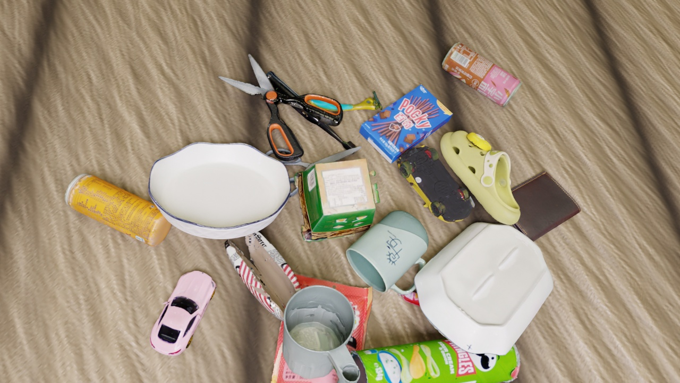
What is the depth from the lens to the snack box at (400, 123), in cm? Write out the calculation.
Edges: (373, 146), (437, 99)
Physical size across the line of sight ≈ 14.4 cm
Size in the image = sqrt((437 - 373)^2 + (146 - 99)^2) = 79 px
Focal length ≈ 490 px
Depth = focal length * physical size / size in the image = 490 * 14.4 / 79 = 89.3 cm
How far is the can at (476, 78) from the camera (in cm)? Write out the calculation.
Edges: (447, 52), (513, 94)
Physical size across the line of sight ≈ 15.0 cm
Size in the image = sqrt((513 - 447)^2 + (94 - 52)^2) = 78 px
Depth = focal length * physical size / size in the image = 490 * 15.0 / 78 = 94.2 cm
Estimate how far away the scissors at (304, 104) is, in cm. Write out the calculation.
Edges: (219, 77), (354, 147)
Physical size across the line of sight ≈ 26.2 cm
Size in the image = sqrt((354 - 219)^2 + (147 - 77)^2) = 152 px
Depth = focal length * physical size / size in the image = 490 * 26.2 / 152 = 84.5 cm
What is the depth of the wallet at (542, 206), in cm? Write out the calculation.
Edges: (513, 225), (566, 191)
Physical size across the line of sight ≈ 10.9 cm
Size in the image = sqrt((566 - 513)^2 + (225 - 191)^2) = 63 px
Depth = focal length * physical size / size in the image = 490 * 10.9 / 63 = 84.8 cm
